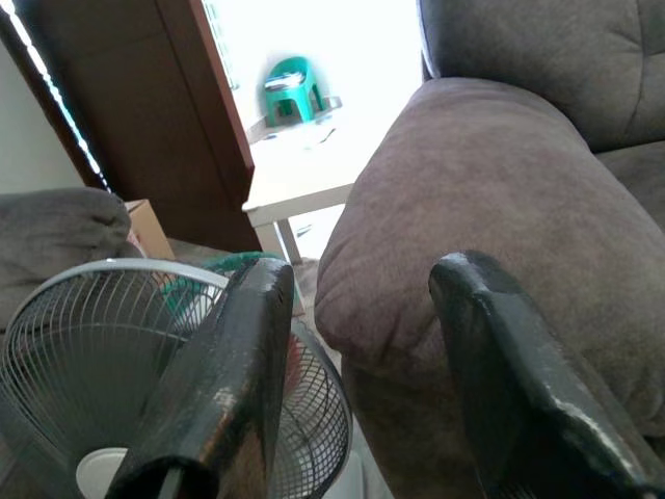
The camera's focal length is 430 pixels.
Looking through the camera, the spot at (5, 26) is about 138.8 centimeters away.
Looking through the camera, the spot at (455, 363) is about 9.3 centimeters away.
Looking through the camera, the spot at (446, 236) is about 26.0 centimeters away.
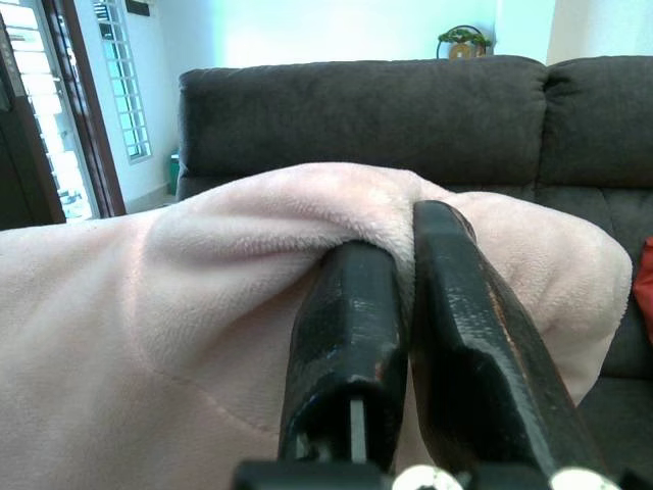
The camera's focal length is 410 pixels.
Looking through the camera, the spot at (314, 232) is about 7.3 centimeters away.
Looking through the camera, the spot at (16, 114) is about 111.3 centimeters away.
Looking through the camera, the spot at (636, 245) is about 66.9 centimeters away.
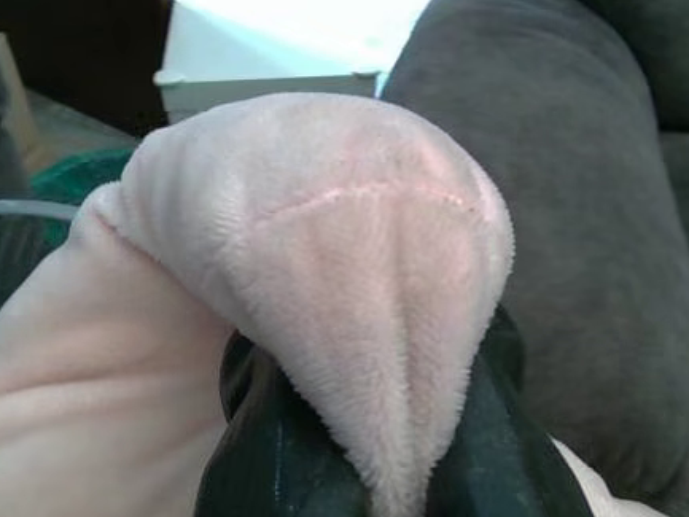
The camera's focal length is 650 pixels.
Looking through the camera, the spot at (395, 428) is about 5.7 centimeters away.
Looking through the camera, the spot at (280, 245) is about 6.0 centimeters away.
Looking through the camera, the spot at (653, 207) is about 46.3 centimeters away.
